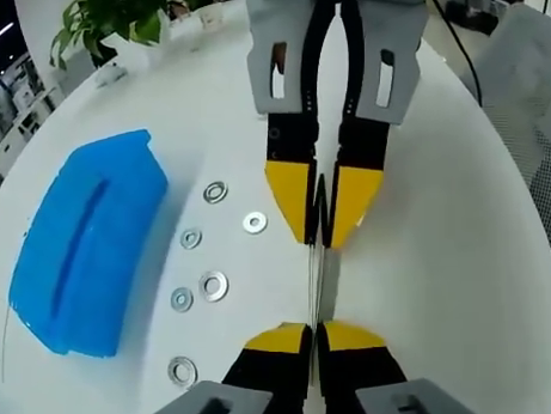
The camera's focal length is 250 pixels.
Input: Find the distance between the washers at 214,285 and the camera.
Output: 14.6 cm
Input: Along the viewing direction, how far away is pixel 312,67?
Output: 10.3 cm
Input: For this image, determine the depth of pixel 140,294.
Output: 15.0 cm
